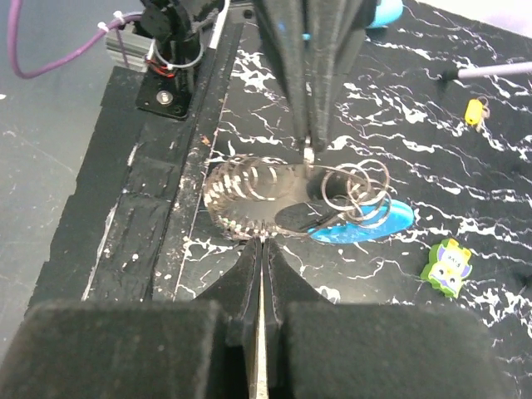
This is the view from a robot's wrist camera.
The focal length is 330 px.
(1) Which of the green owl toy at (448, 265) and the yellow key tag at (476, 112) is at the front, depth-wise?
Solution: green owl toy
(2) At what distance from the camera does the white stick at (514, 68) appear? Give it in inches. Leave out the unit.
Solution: 18.0
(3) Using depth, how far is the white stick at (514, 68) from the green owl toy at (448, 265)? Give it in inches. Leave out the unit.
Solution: 11.6
